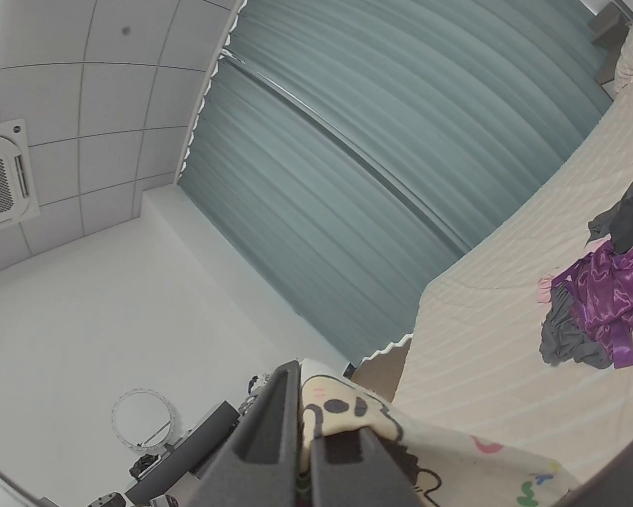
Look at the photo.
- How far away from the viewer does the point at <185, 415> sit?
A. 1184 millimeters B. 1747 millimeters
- B
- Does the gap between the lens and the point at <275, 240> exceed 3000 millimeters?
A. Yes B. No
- B
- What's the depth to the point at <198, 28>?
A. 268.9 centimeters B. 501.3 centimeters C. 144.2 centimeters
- C
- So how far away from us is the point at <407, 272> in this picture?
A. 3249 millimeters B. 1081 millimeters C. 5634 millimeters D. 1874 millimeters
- D
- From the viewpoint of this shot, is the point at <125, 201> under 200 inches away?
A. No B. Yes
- B
